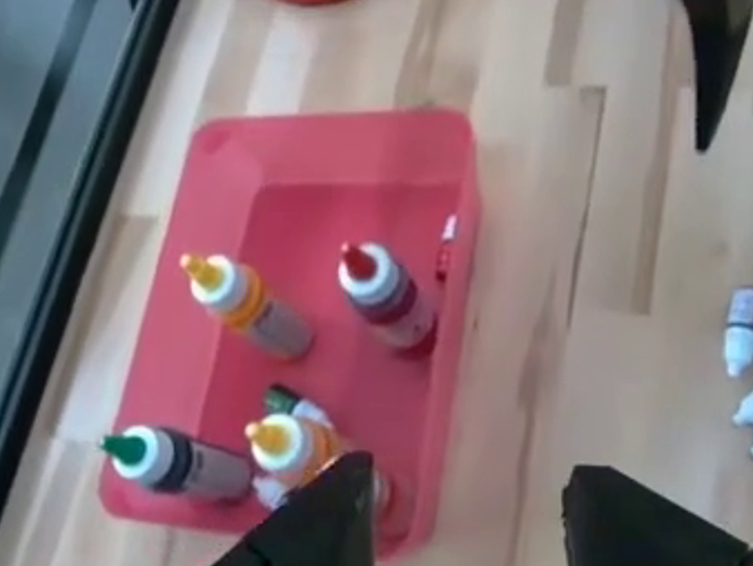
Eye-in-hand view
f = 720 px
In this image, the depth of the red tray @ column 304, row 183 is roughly 19.9 inches.
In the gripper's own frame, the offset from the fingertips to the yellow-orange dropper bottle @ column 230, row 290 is 4.2 inches to the left, 1.6 inches down and 10.8 inches forward.
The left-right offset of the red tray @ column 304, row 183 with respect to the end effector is 3.4 inches to the left.
